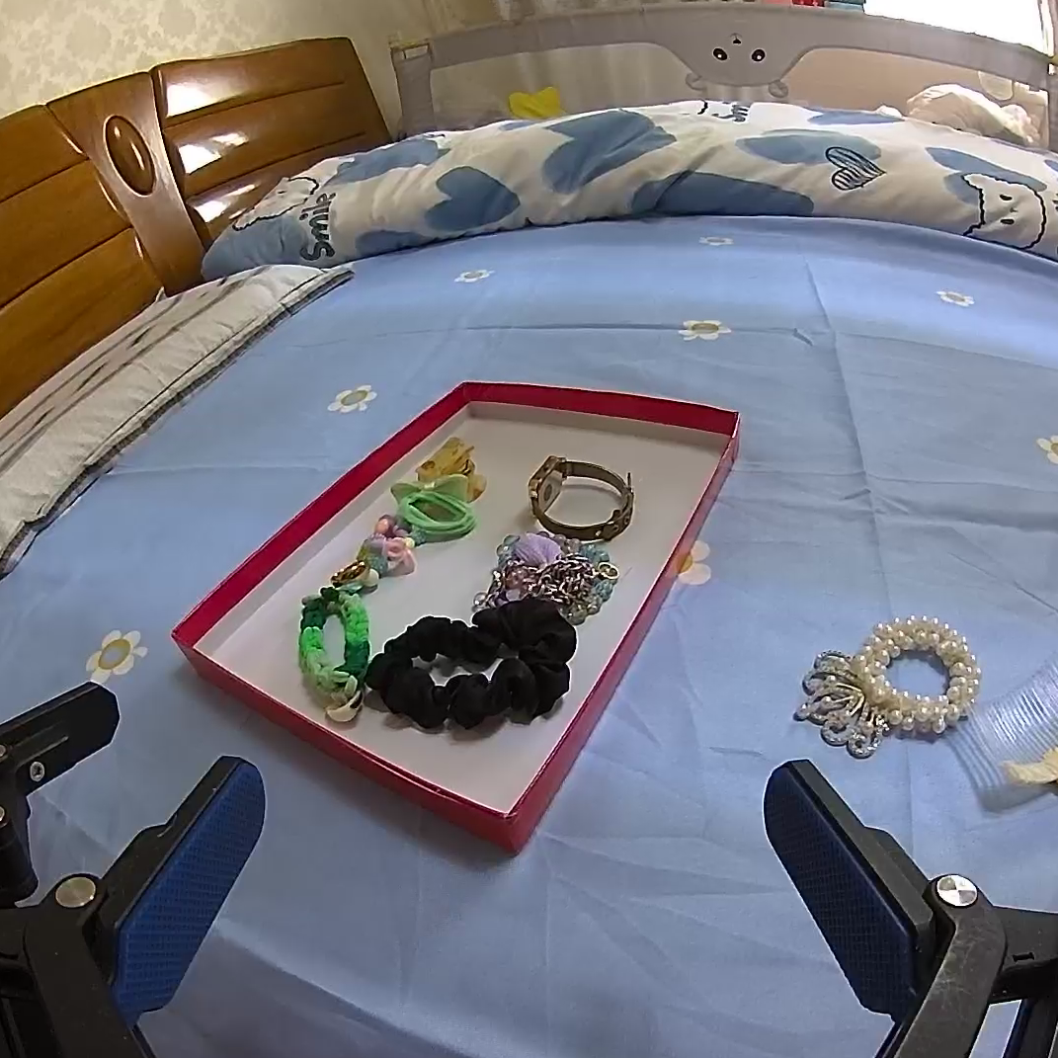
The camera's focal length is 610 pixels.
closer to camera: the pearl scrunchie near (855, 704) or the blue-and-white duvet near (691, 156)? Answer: the pearl scrunchie
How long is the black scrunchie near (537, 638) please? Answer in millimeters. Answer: 88 millimeters
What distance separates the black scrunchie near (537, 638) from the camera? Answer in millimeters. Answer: 250 millimeters
